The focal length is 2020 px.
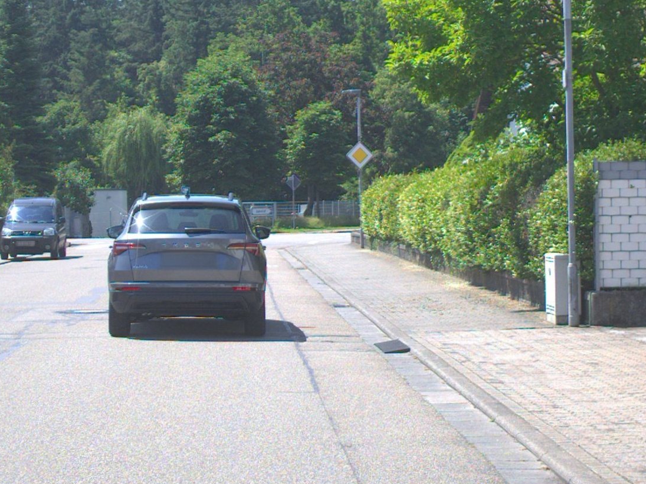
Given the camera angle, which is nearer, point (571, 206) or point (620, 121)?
point (571, 206)

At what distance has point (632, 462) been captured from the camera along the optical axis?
11442 millimetres

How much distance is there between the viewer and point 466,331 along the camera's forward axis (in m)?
22.7

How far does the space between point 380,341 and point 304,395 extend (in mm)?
6394

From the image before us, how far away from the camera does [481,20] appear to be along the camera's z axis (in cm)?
2616

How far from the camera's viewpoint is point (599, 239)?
23.1m

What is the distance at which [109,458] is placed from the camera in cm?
1186

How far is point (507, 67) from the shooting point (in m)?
26.6

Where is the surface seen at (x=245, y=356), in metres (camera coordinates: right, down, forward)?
(-0.75, 1.10, 19.57)

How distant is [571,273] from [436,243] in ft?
64.2

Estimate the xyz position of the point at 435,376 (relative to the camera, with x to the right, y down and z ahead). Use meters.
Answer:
(0.97, 1.16, 17.55)

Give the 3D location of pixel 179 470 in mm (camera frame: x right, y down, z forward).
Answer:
(-797, 1263, 11205)

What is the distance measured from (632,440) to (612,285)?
38.3ft

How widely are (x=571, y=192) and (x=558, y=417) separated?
10.3 meters

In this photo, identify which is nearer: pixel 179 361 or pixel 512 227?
pixel 179 361

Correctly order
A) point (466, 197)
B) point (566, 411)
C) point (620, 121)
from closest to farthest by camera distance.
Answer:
1. point (566, 411)
2. point (620, 121)
3. point (466, 197)

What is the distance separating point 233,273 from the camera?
2177cm

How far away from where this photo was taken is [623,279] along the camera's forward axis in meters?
22.9

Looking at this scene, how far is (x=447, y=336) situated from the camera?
72.6 feet

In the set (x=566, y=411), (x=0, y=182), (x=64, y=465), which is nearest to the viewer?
(x=64, y=465)

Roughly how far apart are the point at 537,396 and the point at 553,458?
3.27 metres

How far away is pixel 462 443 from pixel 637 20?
45.6 ft

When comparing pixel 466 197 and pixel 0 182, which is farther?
pixel 0 182
